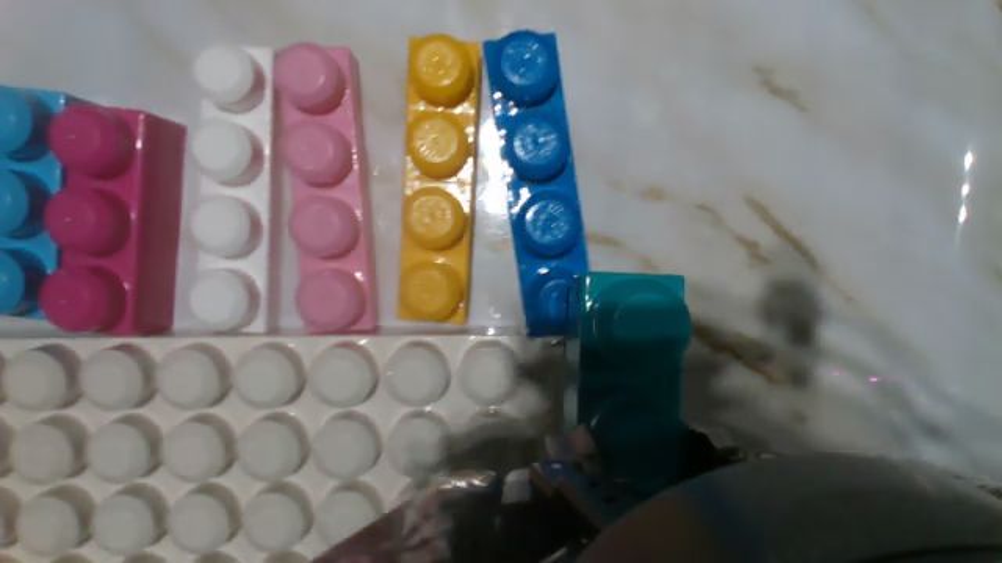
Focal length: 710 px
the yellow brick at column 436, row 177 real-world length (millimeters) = 119
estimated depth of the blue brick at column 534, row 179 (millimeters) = 290
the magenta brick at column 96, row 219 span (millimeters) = 90
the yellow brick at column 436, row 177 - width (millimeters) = 31
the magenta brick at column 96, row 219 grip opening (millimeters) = 55
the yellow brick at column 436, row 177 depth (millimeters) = 309
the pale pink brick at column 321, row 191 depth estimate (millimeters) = 313
